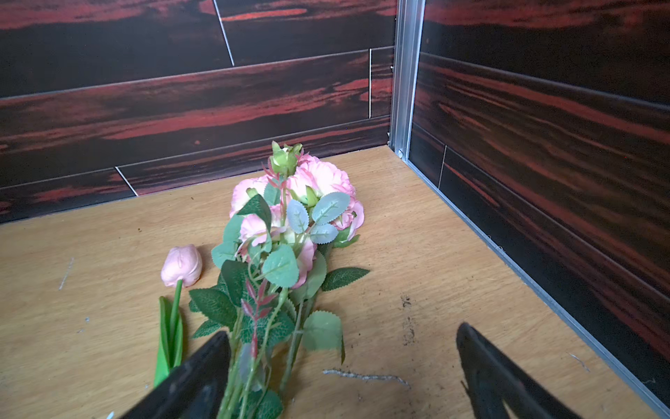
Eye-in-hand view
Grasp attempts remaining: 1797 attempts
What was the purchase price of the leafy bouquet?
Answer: The photo does not show its price.
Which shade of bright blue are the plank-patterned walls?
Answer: The walls are not blue; they are dark brown to black with reddish streaks.
Give the 3D distance separating the point at (571, 380) and the point at (229, 197).
Answer: 16.6 in
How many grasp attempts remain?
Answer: 1797 attempts
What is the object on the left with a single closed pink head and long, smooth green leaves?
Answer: It appears to be a tulip.
